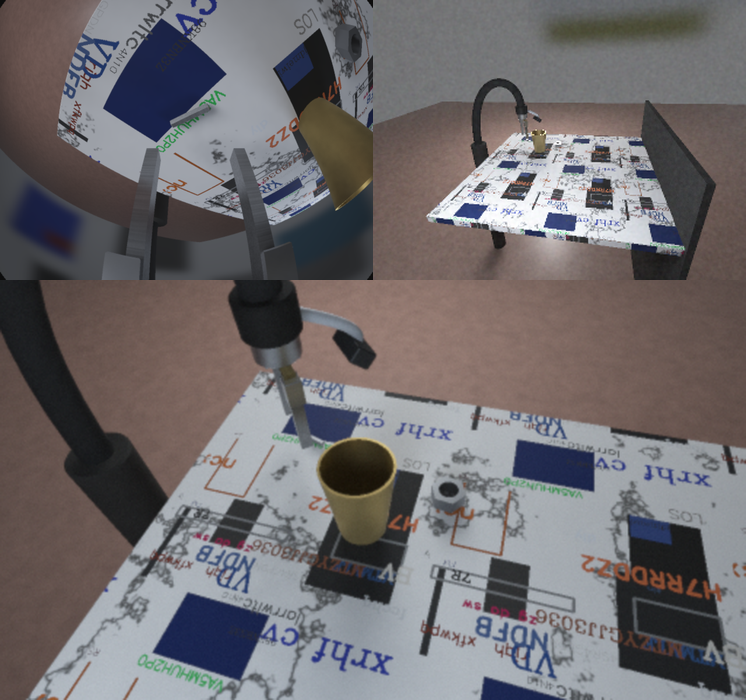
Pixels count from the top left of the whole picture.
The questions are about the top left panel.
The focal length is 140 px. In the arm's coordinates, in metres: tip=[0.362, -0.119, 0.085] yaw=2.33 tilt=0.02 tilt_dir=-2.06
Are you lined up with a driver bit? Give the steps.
Driver bit: pixel (190, 115)
Going straight down, the gripper lands at: (194, 128)
Error right in the picture ≈ -0.005 m
Error up in the picture ≈ 0.020 m
Picture right, in the arm's axes = (cos(yaw), sin(yaw)) = (cos(2.33), sin(2.33)) = (-0.688, 0.725)
Picture up, in the arm's axes = (-sin(yaw), cos(yaw)) = (-0.725, -0.688)
Move = error right × picture right + error up × picture up = -0.005 × (-0.688, 0.725) + 0.020 × (-0.725, -0.688) = (-0.011, -0.017) m
Goal = tip + move = (0.362, -0.119) + (-0.011, -0.017) = (0.351, -0.136) m
Length of the move = √((-0.011)² + (-0.017)²) = 0.02025 m
Lined up (within 0.02 m)? 0.02025 ≥ 0.02, so no
